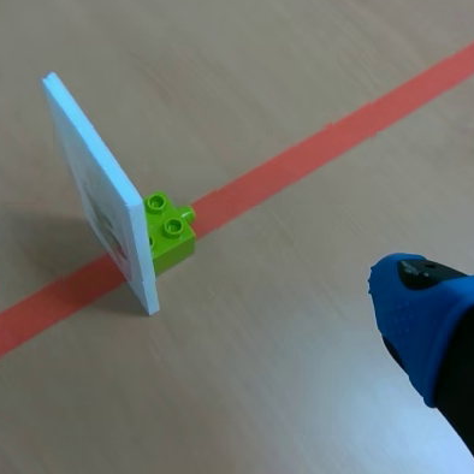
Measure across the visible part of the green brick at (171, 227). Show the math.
True span ~ 3.4 cm
Opposite edges: (167, 197), (177, 262)
Span in pixels = sqrt((177 - 167)**2 + (262 - 197)**2) = 66 px
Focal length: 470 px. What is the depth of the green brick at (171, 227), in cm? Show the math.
Depth = focal length * true span / span in pixels = 470 * 3.4 / 66 = 24.2 cm
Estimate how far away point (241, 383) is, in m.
0.225
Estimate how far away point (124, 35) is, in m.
0.324
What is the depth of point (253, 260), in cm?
25.2
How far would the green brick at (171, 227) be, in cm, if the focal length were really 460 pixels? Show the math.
Depth = focal length * true span / span in pixels = 460 * 3.4 / 66 = 23.7 cm
